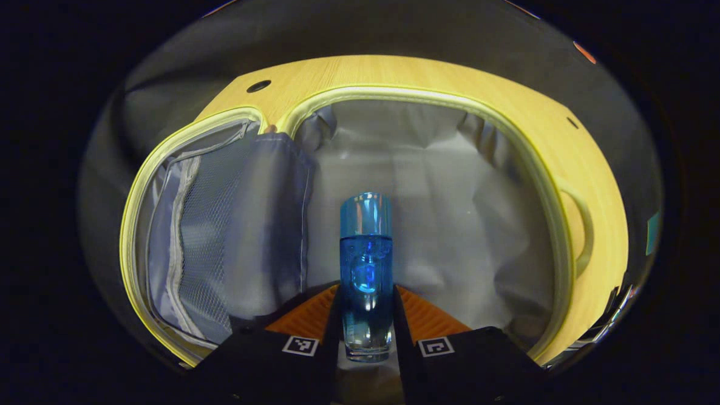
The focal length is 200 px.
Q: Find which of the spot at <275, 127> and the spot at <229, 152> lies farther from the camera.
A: The spot at <229, 152>.
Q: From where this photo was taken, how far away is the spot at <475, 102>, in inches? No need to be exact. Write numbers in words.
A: Six inches.
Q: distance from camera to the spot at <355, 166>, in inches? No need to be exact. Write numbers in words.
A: Eight inches.
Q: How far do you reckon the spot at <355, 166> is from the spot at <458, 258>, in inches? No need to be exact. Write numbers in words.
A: Six inches.
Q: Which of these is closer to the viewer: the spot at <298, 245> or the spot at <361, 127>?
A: The spot at <298, 245>.
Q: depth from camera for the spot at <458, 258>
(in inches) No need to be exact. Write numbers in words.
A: Six inches.
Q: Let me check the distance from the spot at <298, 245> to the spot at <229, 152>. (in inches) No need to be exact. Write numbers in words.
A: Six inches.
